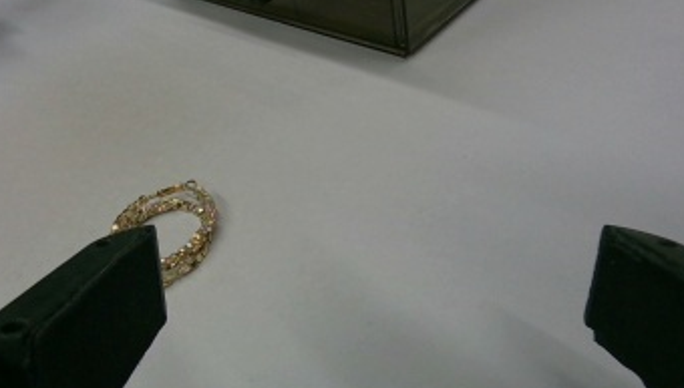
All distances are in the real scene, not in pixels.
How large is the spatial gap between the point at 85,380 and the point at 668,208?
159mm

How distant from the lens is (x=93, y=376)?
0.211 ft

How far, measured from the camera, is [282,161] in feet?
0.62

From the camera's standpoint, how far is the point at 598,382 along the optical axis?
0.11m

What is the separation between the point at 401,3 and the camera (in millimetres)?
199

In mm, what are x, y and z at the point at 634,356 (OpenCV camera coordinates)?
(52, 29, 78)

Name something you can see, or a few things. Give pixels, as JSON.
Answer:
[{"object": "chain", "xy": [172, 228]}]

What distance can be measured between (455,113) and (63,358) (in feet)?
0.54

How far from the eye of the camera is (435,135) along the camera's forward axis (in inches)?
7.05

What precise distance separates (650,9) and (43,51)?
0.39 meters

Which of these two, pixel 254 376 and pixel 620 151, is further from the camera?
pixel 620 151

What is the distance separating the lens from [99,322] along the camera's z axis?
0.07 metres

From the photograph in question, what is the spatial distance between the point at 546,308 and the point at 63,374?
11.6 cm

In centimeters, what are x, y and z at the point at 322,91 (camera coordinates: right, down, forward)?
(-0.9, -5.0, 21.6)

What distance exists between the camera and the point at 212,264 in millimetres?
158

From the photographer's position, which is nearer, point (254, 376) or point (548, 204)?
point (254, 376)

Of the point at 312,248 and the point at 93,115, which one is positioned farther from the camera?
the point at 93,115

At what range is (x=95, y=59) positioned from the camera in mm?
300
